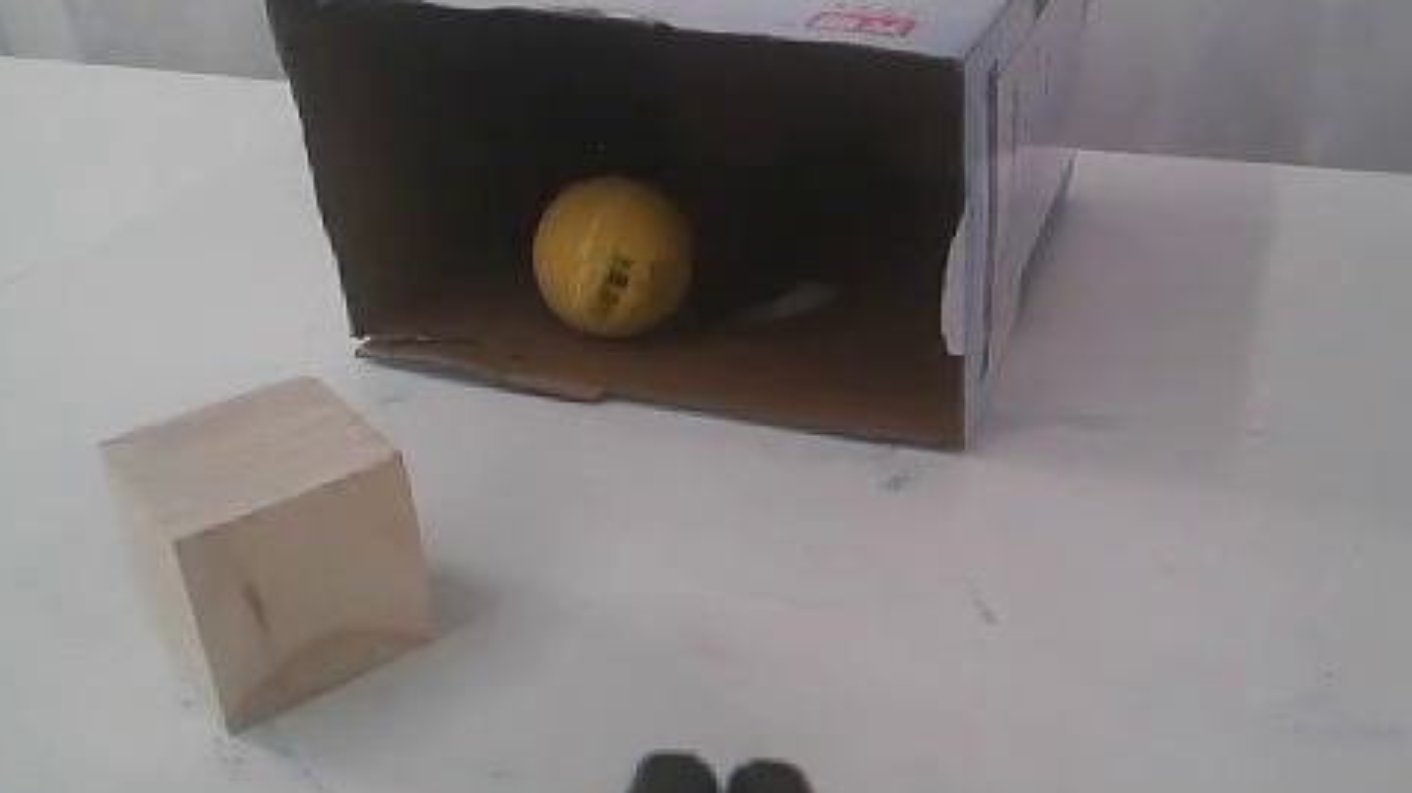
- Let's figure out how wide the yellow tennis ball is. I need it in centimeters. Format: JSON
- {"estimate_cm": 5.8}
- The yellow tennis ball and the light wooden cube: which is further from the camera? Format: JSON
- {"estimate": "yellow tennis ball"}
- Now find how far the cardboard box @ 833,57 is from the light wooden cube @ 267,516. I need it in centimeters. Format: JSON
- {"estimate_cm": 20.5}
